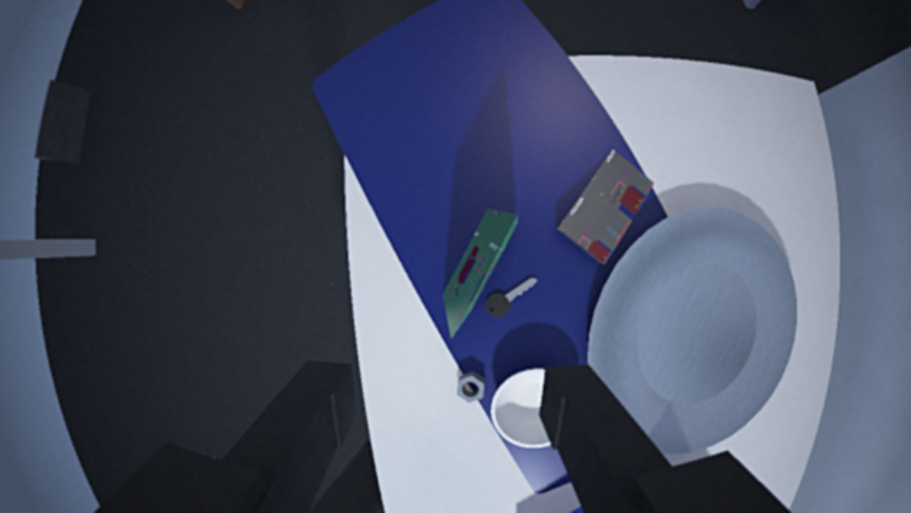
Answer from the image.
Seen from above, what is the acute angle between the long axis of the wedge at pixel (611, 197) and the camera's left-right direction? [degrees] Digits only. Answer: 53
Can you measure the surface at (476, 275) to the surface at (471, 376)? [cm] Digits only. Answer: 12.5
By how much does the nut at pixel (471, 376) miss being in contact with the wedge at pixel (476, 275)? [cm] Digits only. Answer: 6.1
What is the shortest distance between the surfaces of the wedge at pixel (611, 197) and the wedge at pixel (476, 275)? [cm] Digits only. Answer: 3.7
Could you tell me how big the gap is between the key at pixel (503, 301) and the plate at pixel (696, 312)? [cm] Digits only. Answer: 6.0
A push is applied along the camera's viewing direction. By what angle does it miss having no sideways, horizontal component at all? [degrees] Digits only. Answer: 10
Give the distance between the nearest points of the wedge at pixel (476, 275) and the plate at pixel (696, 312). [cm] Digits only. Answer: 9.6
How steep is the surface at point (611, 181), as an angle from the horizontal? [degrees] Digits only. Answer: 11
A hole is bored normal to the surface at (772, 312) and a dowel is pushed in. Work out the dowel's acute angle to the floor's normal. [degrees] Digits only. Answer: 16
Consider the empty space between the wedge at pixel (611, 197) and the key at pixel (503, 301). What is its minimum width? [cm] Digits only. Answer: 4.9
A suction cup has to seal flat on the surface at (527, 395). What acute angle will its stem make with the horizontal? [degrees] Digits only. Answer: 90
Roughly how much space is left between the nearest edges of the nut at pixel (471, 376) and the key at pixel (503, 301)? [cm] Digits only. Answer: 5.9
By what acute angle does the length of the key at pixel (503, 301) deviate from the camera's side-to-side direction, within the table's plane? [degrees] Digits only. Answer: 43
